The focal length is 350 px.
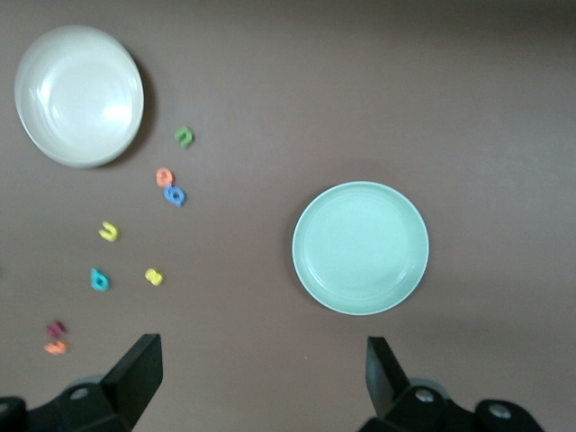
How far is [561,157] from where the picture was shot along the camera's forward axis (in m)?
0.51

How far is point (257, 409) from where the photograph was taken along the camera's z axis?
570 mm

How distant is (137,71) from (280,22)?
22.5 centimetres

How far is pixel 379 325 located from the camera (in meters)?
0.55

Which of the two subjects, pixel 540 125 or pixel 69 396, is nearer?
pixel 69 396

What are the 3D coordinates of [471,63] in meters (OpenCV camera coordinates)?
(0.265, -0.225, 0.505)

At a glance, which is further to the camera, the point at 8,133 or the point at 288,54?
the point at 8,133

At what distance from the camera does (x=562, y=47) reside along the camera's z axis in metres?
0.49

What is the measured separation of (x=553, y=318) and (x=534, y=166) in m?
0.23

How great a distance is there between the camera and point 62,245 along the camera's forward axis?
0.57 meters

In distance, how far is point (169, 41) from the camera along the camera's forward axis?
1.742 ft

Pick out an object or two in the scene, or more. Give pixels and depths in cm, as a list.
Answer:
- green plate (360,247): 53.1 cm

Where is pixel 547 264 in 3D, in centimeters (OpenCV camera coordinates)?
(38.8, 7.0, 52.0)

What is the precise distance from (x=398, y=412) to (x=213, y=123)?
1.657ft

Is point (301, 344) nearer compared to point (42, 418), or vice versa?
point (42, 418)

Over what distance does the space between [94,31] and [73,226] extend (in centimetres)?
30.3

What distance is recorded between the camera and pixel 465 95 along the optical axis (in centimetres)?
50.9

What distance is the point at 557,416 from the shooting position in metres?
0.54
